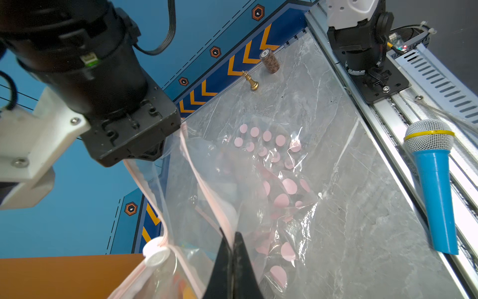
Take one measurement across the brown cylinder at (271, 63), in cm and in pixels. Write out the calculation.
Real span ~ 7.6 cm
Opposite edges: (263, 50), (276, 71)
Apparent span = sqrt((276 - 263)**2 + (71 - 50)**2) = 25 px
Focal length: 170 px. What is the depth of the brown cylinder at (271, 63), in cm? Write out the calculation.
Depth = focal length * real span / apparent span = 170 * 7.6 / 25 = 51.7 cm
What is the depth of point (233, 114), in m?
0.62
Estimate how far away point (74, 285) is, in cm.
44.5
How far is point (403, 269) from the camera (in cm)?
24.6
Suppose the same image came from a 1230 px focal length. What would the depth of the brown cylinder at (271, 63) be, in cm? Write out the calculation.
Depth = focal length * real span / apparent span = 1230 * 7.6 / 25 = 373.9 cm
